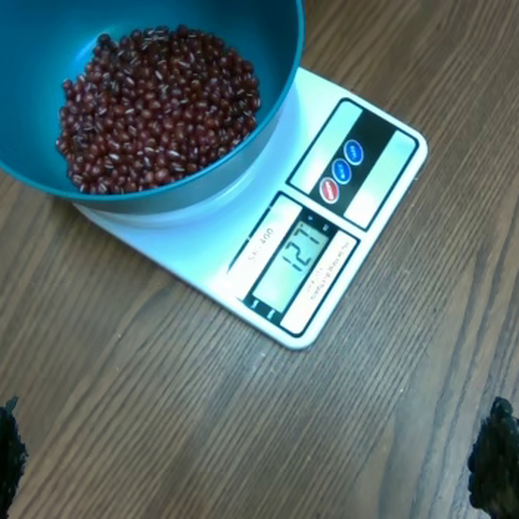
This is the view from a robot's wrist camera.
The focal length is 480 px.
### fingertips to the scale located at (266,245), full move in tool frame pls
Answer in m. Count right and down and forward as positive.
[+0.006, +0.038, +0.183]

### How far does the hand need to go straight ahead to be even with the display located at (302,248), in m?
0.182

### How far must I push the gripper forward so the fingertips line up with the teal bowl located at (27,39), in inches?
8.7

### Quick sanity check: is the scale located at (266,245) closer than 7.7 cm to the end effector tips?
no

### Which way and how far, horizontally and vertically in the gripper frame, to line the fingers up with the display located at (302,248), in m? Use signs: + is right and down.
[+0.027, +0.040]

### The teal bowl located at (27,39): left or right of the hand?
left

